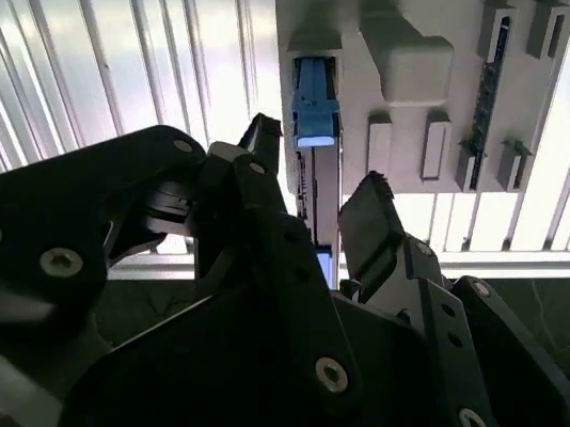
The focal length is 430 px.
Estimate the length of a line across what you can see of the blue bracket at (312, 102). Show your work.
Physical span ~ 2.3 cm
Opposite edges: (293, 102), (336, 102)
Span in pixels = 336 - 293 = 43 px
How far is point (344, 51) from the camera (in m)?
0.32
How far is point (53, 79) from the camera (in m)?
0.35
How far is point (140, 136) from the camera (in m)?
0.10
